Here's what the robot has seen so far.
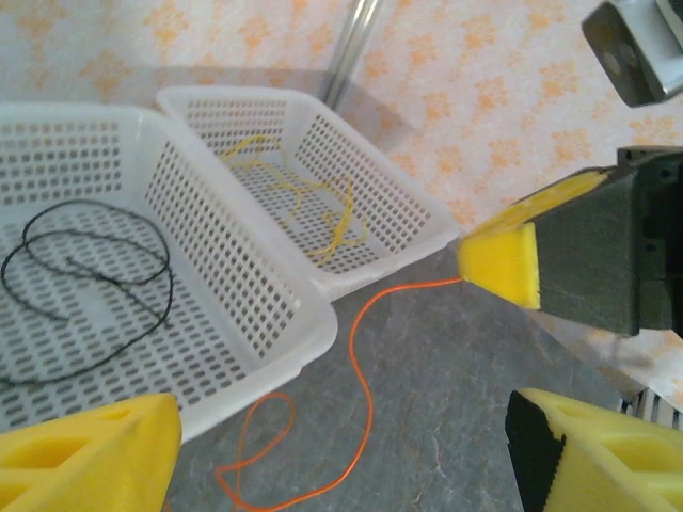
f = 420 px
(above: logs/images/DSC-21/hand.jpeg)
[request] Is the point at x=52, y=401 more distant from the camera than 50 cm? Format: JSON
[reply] {"result": false}
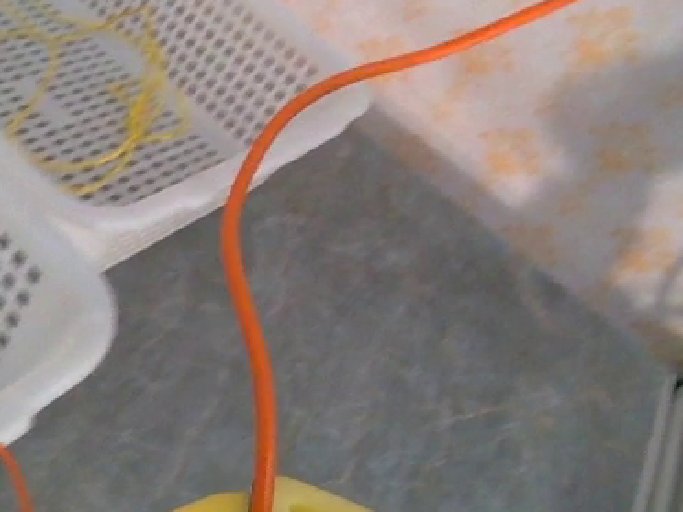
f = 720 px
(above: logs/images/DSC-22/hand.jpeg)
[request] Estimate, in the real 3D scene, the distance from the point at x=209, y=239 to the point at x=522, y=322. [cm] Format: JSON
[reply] {"result_cm": 25.3}
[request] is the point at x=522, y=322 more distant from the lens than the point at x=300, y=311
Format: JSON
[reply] {"result": true}
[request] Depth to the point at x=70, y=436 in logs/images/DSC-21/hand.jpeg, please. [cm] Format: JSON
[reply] {"result_cm": 7.2}
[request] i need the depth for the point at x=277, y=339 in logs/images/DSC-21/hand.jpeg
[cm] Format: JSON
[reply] {"result_cm": 37.9}
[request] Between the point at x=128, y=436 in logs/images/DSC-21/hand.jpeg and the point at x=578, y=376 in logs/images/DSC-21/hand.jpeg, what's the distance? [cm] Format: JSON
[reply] {"result_cm": 65.6}
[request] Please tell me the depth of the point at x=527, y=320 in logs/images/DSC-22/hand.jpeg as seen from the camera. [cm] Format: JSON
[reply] {"result_cm": 58.0}
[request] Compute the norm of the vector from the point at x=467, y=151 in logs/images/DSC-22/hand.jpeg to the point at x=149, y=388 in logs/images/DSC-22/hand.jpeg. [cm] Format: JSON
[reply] {"result_cm": 41.4}
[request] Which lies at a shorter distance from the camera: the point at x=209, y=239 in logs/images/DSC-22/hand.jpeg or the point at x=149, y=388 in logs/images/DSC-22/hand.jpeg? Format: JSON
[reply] {"result": "point at x=149, y=388 in logs/images/DSC-22/hand.jpeg"}
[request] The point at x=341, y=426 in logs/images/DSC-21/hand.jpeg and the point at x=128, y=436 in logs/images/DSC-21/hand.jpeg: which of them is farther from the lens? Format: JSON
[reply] {"result": "point at x=341, y=426 in logs/images/DSC-21/hand.jpeg"}
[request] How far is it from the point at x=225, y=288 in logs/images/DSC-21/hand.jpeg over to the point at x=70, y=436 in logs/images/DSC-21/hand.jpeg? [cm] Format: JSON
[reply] {"result_cm": 35.2}
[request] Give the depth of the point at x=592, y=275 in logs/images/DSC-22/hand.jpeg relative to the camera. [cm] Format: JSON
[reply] {"result_cm": 69.2}
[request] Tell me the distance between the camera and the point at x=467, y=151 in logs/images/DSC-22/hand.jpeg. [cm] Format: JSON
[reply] {"result_cm": 69.1}
